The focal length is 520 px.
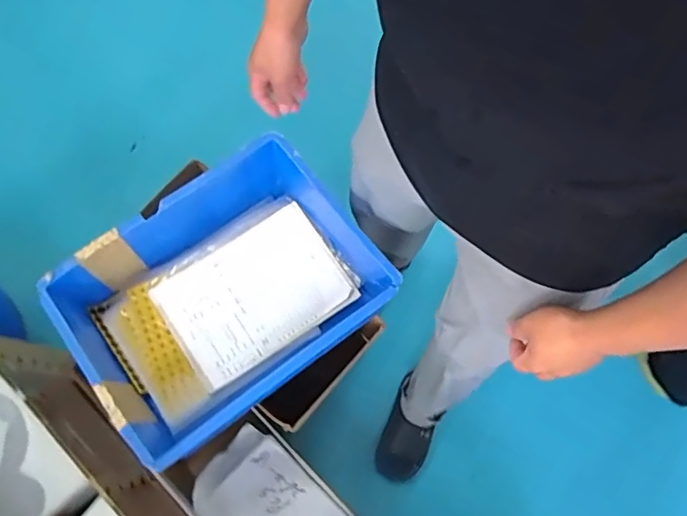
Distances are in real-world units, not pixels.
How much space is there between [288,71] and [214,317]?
0.450 meters

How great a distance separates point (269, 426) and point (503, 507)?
71.4 cm

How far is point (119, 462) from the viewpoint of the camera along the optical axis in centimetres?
103.9

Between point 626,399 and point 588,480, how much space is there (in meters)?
0.233

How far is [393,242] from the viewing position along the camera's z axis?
1.094m

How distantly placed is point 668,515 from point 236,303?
1145 mm

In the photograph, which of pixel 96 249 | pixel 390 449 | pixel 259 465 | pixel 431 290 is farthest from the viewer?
pixel 431 290

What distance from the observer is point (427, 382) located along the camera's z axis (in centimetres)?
104.9

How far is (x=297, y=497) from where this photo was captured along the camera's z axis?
3.227 ft

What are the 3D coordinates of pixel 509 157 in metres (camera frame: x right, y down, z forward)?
(0.128, -0.077, 0.420)

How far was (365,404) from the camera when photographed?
1.269 m

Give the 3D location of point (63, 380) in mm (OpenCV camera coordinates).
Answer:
(-569, 247, 1013)

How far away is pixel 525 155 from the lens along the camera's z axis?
1.346 ft

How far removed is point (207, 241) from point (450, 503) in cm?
98.7

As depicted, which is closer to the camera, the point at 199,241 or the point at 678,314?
the point at 678,314

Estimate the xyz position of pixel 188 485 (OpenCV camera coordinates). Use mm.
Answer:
(-312, 456, 1007)

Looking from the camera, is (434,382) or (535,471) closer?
(434,382)

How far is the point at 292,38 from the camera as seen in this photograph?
622 mm

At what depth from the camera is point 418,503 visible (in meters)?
1.412

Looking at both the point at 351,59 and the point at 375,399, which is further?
the point at 375,399

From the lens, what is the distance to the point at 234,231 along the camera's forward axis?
97.9 cm

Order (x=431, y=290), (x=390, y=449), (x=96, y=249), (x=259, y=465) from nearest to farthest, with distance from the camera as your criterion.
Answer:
1. (x=96, y=249)
2. (x=259, y=465)
3. (x=390, y=449)
4. (x=431, y=290)

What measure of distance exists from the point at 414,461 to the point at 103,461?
26.29 inches
